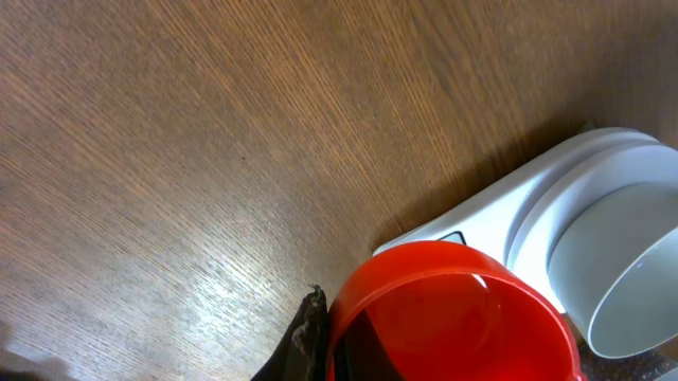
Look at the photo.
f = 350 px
Lining my fingers up with the scale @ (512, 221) takes a sideways move of 12 cm to the right.
The remaining forward travel before the fingers are even with the scale is 13 cm.
